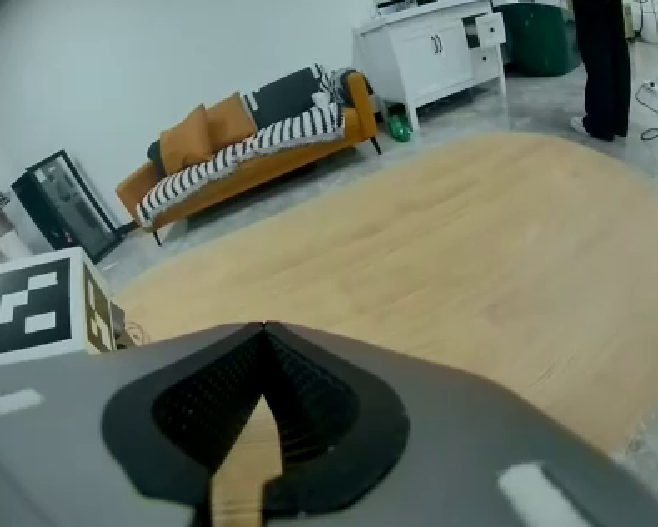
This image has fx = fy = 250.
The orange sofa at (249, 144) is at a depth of 1245 millimetres.
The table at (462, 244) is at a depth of 295 millimetres.
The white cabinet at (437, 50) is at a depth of 1234 millimetres.
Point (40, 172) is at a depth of 1067 millimetres.
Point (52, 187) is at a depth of 1186 millimetres.
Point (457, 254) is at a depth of 288 millimetres.
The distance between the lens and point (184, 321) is 333 millimetres.
